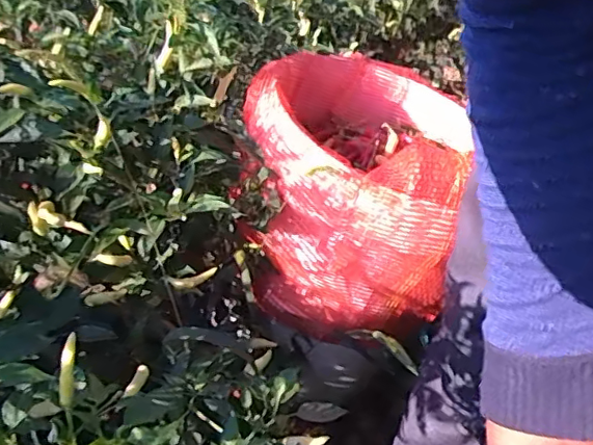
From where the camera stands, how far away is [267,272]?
0.648 m

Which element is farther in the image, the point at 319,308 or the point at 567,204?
the point at 319,308

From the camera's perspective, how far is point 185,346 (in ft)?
1.594

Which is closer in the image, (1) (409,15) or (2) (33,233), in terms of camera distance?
(2) (33,233)

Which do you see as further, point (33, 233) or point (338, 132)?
point (338, 132)

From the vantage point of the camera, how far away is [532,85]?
10.21 inches

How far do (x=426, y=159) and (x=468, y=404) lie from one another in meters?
0.246

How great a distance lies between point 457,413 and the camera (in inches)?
23.10

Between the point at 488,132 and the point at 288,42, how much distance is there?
2.264 feet

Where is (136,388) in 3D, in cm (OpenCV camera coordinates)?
(-12.2, 12.7, 44.9)

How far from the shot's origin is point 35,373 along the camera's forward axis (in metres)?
0.291

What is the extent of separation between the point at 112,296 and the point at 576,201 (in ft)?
1.254

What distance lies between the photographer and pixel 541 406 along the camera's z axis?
290mm

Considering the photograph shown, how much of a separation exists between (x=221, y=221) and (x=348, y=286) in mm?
149

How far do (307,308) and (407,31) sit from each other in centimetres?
67.3

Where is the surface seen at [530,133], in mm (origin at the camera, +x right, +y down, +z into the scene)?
(106, -40, 266)

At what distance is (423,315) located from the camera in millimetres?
670

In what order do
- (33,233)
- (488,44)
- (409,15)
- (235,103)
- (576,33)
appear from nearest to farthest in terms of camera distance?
(576,33) < (488,44) < (33,233) < (235,103) < (409,15)

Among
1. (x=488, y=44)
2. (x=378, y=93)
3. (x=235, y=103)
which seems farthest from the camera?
(x=378, y=93)

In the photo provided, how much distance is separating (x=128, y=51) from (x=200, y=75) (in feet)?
0.372

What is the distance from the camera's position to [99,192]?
539 millimetres

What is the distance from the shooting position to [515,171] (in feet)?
0.903

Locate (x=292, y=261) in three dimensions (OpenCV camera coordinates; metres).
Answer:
(-0.004, 0.039, 0.586)
